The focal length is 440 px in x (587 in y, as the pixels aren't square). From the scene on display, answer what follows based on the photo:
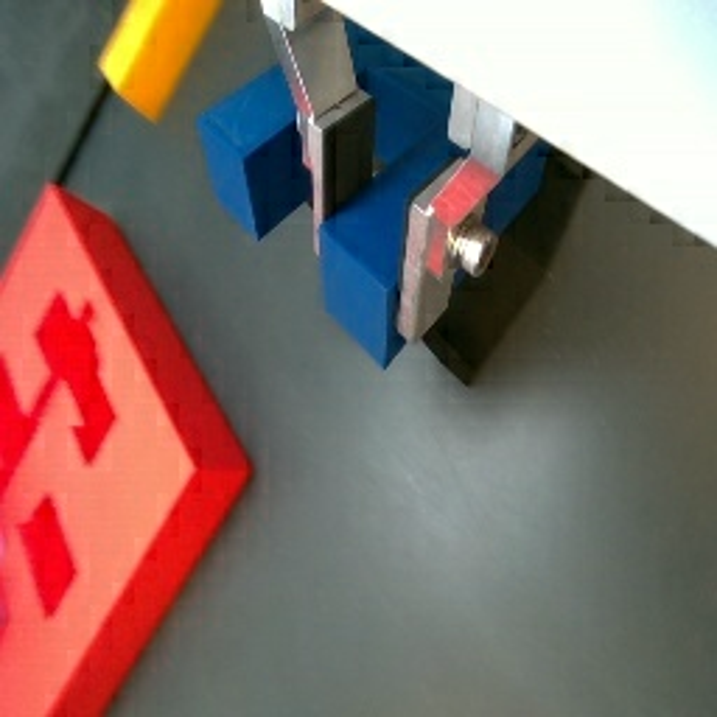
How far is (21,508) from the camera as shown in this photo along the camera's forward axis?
1.020 feet

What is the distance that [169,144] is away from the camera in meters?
0.361

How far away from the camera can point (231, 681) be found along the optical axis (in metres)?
0.267

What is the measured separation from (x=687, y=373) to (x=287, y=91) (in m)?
0.197

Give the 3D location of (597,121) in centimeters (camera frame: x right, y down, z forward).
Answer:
(3.6, -2.6, 6.3)

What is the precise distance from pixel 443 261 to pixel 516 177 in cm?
7.8

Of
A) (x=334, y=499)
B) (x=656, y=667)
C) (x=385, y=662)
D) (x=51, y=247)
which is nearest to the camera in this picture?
(x=656, y=667)

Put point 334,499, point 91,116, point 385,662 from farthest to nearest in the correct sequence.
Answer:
point 91,116
point 334,499
point 385,662

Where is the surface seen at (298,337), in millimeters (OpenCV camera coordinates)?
(-33, -12, 280)

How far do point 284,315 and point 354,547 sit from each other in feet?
0.388

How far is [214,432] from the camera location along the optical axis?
0.891ft

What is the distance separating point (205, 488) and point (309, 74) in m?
0.183

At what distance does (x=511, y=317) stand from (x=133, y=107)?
0.360 meters

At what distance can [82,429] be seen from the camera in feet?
0.951

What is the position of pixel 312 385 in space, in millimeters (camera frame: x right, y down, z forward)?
(-23, 11, 271)

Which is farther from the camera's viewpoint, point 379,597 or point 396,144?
point 379,597

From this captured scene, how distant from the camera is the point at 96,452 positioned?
0.946ft

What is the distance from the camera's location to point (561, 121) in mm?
67

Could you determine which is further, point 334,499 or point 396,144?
point 334,499

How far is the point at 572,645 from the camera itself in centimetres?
19.4

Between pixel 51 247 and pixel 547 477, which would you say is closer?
pixel 547 477

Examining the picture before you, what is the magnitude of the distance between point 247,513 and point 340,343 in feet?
0.332

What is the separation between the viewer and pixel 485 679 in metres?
0.207
